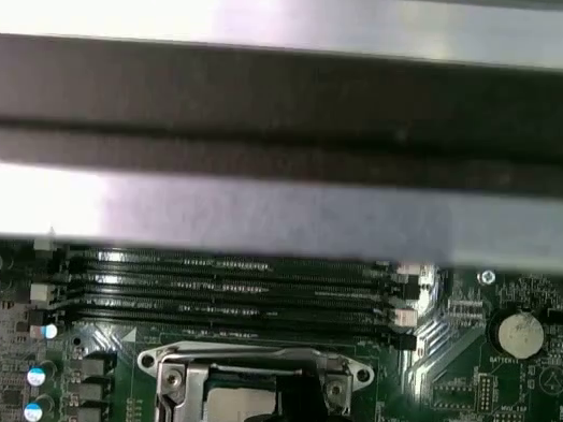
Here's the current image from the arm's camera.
how far away is the cover at (175, 379) from the camera in this shot
Report lengths in mm.
Answer: 176 mm.
Can you see whether the spot at pixel (475, 125) or the coin battery at (519, 334) is farther from the camera?
Answer: The coin battery at (519, 334).
Camera distance of the spot at pixel (397, 382)? Report lengths in mm.
Answer: 184 mm.
Find the distance between the spot at pixel (27, 255) and the cover at (175, 379). Report lengths in mm.
Answer: 85 mm.
whats closer to the camera the spot at pixel (198, 333) or the spot at pixel (554, 44)
Answer: The spot at pixel (198, 333).
